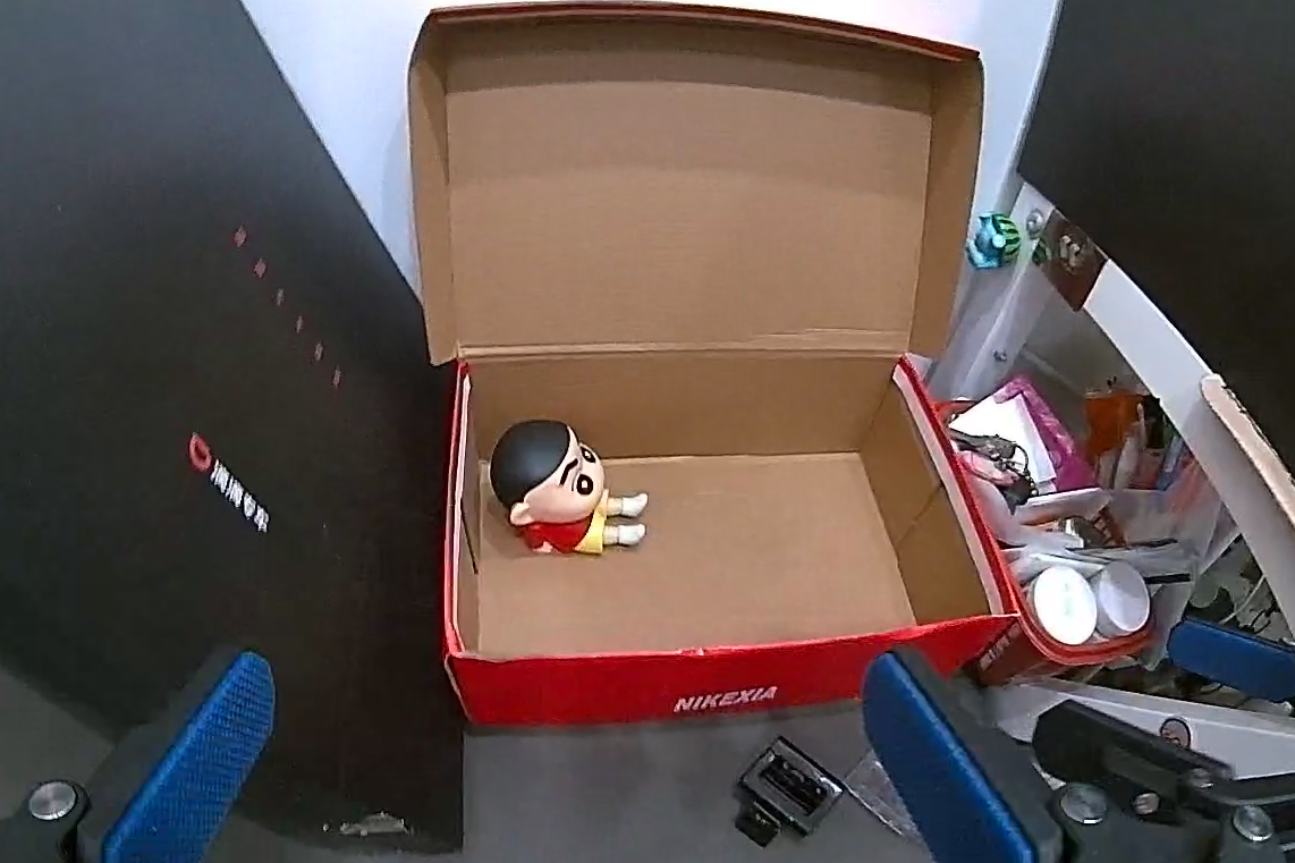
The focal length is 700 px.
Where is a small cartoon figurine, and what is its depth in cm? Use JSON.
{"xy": [544, 477], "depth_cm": 41.7}
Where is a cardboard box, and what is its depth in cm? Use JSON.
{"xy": [690, 233], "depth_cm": 40.9}
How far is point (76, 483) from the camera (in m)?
0.159
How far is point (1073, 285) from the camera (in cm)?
35.8
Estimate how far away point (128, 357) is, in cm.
19.1
